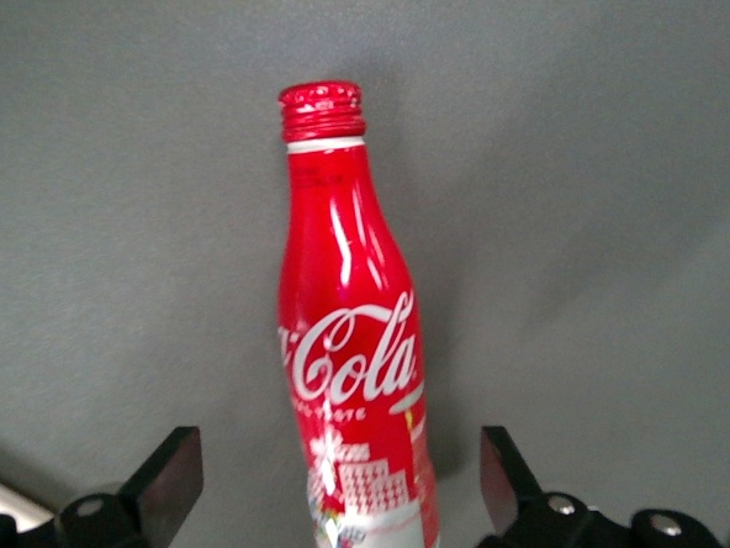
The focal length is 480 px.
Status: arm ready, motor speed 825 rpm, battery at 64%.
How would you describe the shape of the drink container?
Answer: Tall and curved, with a narrow neck
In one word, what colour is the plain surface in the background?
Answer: Grey
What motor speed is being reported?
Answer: 825 rpm
What is the depth value of the bottle seen at (348, 346)?
Answer: 145 mm
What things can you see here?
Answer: A red Coca-Cola bottle on a grey surface, with two black gripper fingers at the lower edges.
